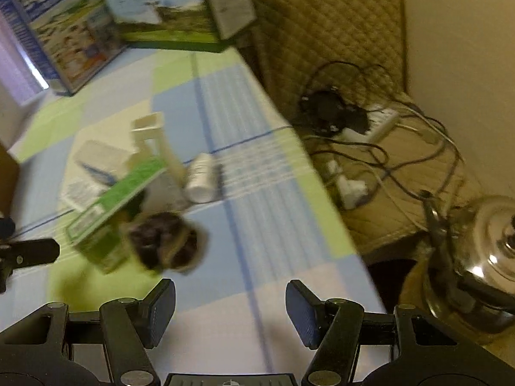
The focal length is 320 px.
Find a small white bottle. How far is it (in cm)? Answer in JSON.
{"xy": [201, 189], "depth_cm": 31.0}
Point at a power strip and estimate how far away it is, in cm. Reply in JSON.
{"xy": [381, 121], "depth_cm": 70.7}
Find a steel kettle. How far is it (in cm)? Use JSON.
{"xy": [488, 275], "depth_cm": 33.1}
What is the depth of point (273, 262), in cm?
26.8
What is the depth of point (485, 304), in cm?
30.9
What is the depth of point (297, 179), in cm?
31.2
